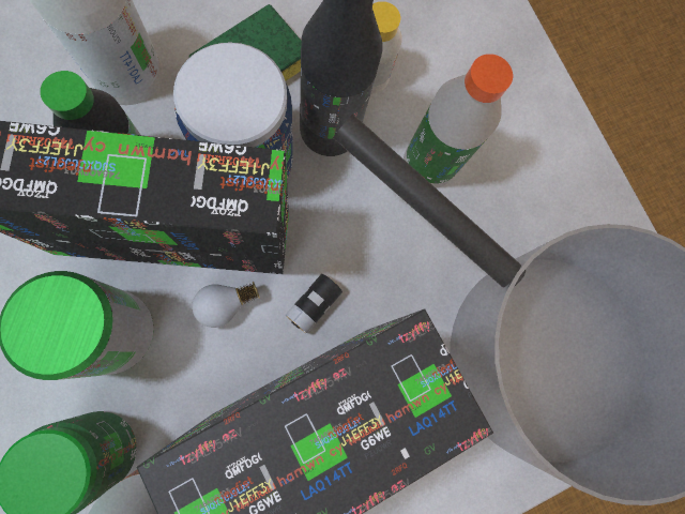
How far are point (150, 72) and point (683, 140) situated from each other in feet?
5.495

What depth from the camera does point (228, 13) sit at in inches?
20.21

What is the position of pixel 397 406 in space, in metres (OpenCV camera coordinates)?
(0.027, 0.073, 0.244)

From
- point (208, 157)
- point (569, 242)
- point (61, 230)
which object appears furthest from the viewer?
point (569, 242)

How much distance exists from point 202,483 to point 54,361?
16.6cm

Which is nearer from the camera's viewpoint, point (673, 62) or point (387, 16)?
point (387, 16)

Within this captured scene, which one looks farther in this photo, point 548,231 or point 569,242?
point 548,231

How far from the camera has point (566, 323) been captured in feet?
1.568

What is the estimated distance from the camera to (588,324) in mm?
480

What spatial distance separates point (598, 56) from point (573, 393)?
1.495 meters

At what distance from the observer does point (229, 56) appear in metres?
0.364

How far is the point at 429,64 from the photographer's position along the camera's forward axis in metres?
0.523

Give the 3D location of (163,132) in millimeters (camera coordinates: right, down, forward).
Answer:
(-174, -121, 482)

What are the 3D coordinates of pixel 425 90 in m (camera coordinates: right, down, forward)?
(0.086, -0.173, 0.517)

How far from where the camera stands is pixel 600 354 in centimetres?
47.5

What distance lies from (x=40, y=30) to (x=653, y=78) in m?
1.738

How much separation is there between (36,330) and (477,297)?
1.108 feet

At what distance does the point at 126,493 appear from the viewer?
305mm

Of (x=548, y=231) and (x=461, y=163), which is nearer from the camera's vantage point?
(x=461, y=163)

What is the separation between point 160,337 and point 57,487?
0.144 metres

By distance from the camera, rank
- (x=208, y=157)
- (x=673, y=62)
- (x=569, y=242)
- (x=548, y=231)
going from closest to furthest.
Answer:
1. (x=208, y=157)
2. (x=569, y=242)
3. (x=548, y=231)
4. (x=673, y=62)

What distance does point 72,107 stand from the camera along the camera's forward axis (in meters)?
0.338

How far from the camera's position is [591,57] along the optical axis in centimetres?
159.1
